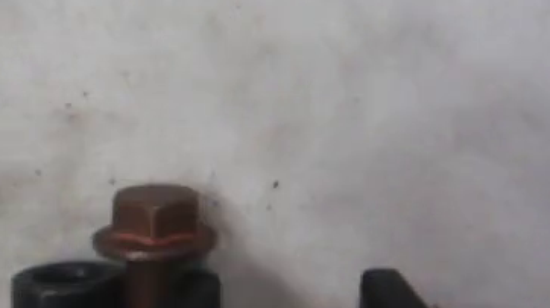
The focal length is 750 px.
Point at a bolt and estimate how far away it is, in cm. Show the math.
Position in the image: (157, 234)
Edge pixels: (123, 263), (208, 226)
Apparent size = √((208 − 123)² + (263 − 226)²) = 93 px
Physical size ≈ 1.6 cm
Depth = focal length × physical size ÷ apparent size = 750 × 1.6 ÷ 93 = 12.9 cm
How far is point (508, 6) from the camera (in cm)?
13.7
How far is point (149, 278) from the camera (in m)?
0.12
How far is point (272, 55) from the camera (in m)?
0.14
